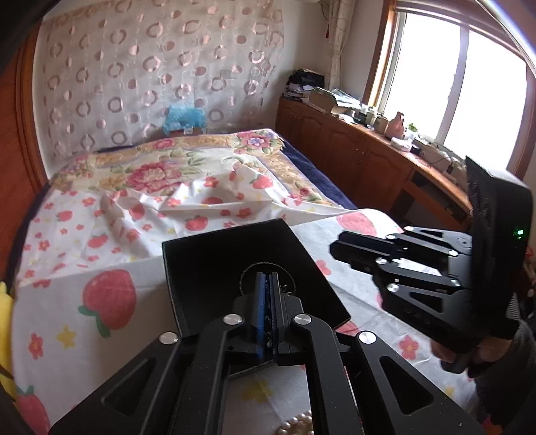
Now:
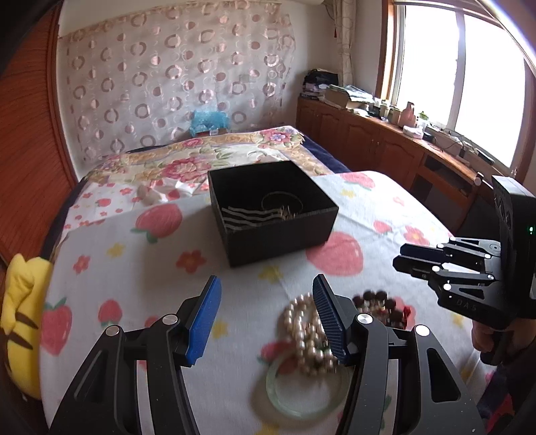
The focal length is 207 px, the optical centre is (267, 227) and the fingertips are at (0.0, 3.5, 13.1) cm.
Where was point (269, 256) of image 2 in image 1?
[254, 369]
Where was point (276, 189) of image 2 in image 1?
[260, 260]
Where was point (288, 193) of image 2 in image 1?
[275, 264]
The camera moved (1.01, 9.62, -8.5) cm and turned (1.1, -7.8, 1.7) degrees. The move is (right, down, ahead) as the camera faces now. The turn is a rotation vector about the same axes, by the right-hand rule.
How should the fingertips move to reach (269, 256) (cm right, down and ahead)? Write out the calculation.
Match in image 1: (254, 369)
Lens distortion: too large to triangulate
Depth by eye ≈ 22.9 cm
Right of the camera = (x - centre x) × depth / focal length = (269 - 267) × 22.9 / 207 = 0.2 cm
Down from the camera = (y - centre y) × depth / focal length = (256 - 227) × 22.9 / 207 = 3.2 cm
Offset = (right, down, depth) - fingertips = (0.2, 3.2, 22.9) - (0.0, 3.5, 13.1) = (0.2, -0.3, 9.8) cm
If I closed now, would that point be between the fingertips? no
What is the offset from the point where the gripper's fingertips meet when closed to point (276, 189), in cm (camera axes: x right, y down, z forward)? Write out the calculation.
Match in image 1: (260, 260)
Lens distortion: small
With the camera's turn undone = (260, 260) rotated by (-1.1, 7.8, -1.7) degrees = (289, 264)
Parallax in y = 264 - 189 = 75 px
Pixels from centre = 264 - 227 = 37 px
Depth = (focal length × move down - pixels from centre × move ahead) / parallax = (207 × 9.62 - 37 × (-8.5)) / 75 = (1991.34 - (-314.5)) / 75 = 2305.84 / 75 = 30.7 cm
Right of the camera = (x - centre x) × depth / focal length = (276 - 267) × 30.7 / 207 = 1.3 cm
Down from the camera = (y - centre y) × depth / focal length = (189 - 227) × 30.7 / 207 = -5.6 cm
Offset = (right, down, depth) - fingertips = (1.3, -5.6, 30.7) - (0.0, 3.5, 13.1) = (1.3, -9.1, 17.6) cm
If I closed now, would that point be between the fingertips? no
